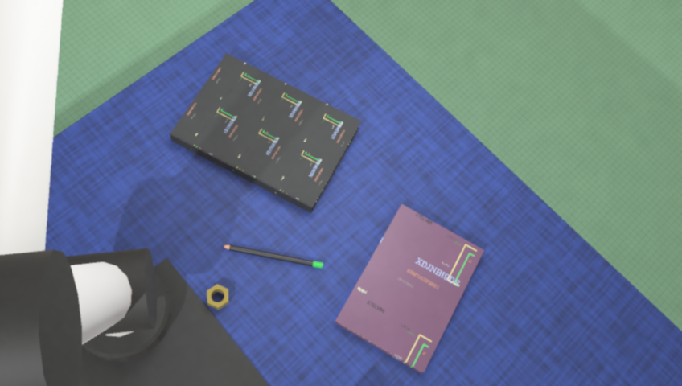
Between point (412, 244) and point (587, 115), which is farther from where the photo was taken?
point (587, 115)

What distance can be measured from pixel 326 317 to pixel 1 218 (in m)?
0.532

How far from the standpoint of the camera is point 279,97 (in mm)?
937

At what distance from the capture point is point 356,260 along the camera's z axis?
2.906ft

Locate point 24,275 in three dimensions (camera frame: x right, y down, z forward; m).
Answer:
(-0.158, 0.041, 0.337)

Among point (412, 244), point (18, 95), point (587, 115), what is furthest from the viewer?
point (587, 115)

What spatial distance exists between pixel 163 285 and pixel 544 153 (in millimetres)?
1158

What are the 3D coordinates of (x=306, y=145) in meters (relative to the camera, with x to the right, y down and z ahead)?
(-0.047, -0.064, 0.914)

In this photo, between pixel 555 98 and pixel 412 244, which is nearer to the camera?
pixel 412 244

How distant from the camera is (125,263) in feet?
2.298

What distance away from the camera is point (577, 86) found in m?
1.780

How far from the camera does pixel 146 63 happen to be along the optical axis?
65.42 inches

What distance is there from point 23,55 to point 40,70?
0.53 inches

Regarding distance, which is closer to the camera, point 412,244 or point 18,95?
point 18,95

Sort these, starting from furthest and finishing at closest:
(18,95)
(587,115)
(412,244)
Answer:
1. (587,115)
2. (412,244)
3. (18,95)

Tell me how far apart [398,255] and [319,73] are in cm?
29.4

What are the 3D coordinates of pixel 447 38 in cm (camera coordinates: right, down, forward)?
(28.2, -41.0, 179.0)

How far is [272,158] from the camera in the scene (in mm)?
902

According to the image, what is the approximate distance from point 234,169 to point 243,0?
3.252 ft

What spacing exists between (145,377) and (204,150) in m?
0.295

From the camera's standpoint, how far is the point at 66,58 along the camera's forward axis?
5.386ft

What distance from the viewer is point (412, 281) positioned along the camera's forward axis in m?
0.871

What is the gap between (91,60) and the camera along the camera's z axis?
1.647 m
